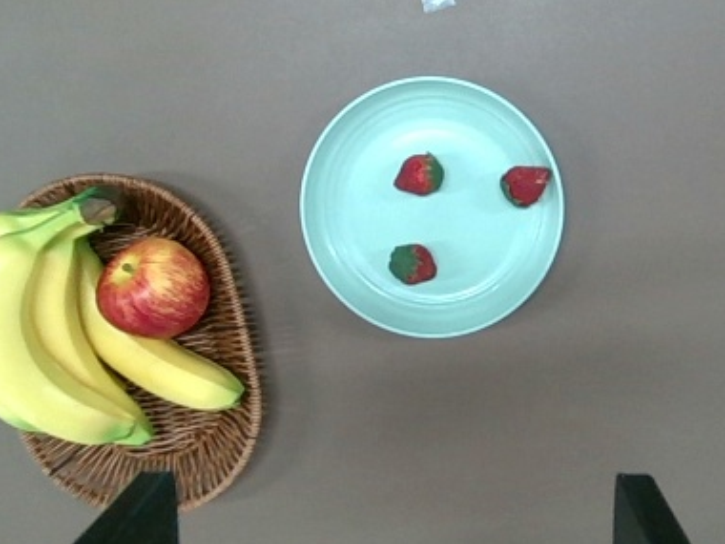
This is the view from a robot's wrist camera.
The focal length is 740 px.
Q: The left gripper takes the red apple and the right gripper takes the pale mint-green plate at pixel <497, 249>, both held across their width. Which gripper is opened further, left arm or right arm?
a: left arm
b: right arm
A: b: right arm
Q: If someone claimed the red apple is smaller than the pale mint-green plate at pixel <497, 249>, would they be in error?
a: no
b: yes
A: a: no
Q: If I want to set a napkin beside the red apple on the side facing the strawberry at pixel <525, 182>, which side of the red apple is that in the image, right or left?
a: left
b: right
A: b: right
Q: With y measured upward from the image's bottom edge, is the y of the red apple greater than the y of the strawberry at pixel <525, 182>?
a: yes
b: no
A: b: no
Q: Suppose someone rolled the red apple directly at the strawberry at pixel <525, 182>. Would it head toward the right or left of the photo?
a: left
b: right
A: b: right
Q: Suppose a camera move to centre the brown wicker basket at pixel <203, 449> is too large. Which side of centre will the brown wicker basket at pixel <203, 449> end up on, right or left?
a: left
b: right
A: b: right
